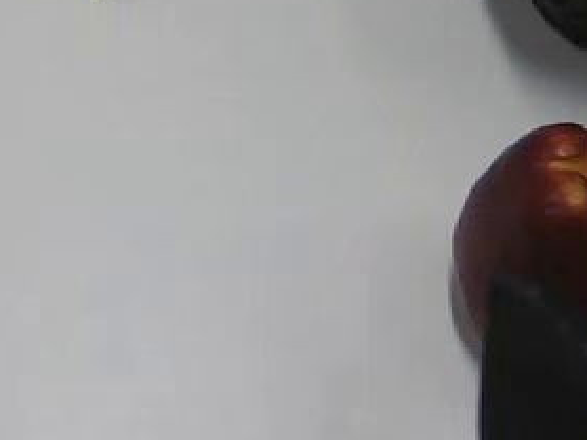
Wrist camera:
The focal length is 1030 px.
The spot at pixel (447, 194) sits 382 mm from the camera.
Given the spot at pixel (398, 74) and the spot at pixel (3, 266), the farther one from the lens is the spot at pixel (398, 74).
The distance from the camera to the spot at pixel (571, 116) comes out to 405 mm.
The z-distance from the camera to the spot at pixel (165, 420) is 328 mm.
Between the spot at pixel (447, 194) and the spot at pixel (257, 241), the distance is 71 mm.
When the spot at pixel (537, 388) and the spot at pixel (257, 241) are compared by distance to the camera, the closer is the spot at pixel (537, 388).
